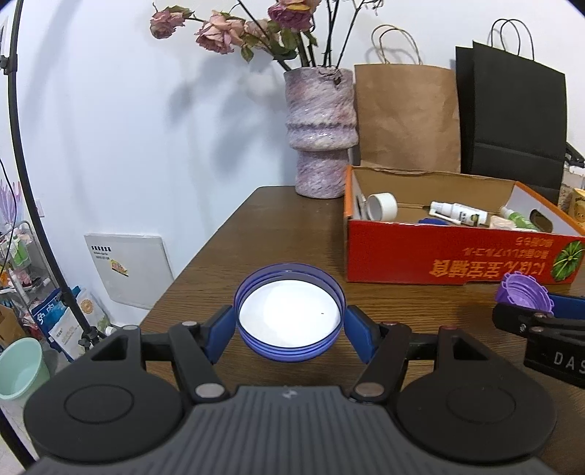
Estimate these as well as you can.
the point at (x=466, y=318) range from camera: 21.1 cm.
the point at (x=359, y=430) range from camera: 4.5 cm.
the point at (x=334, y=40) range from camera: 44.6 cm.
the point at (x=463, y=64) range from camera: 36.4 cm.
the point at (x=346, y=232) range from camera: 25.0 cm.
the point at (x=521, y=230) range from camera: 20.2 cm.
